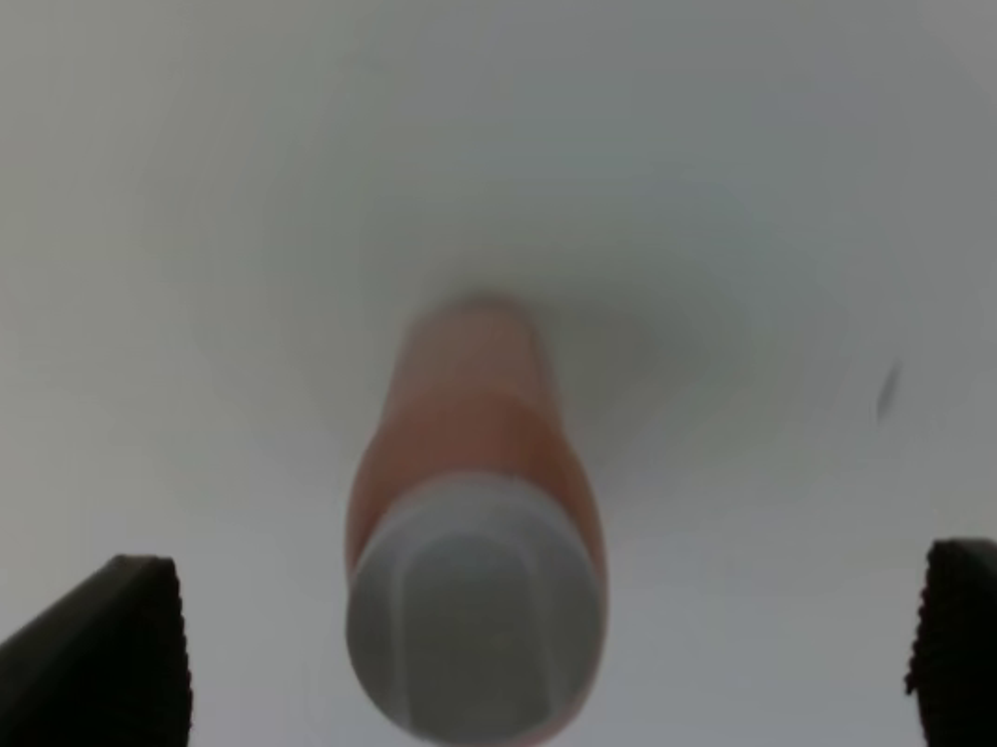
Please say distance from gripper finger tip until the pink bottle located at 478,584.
8 millimeters.
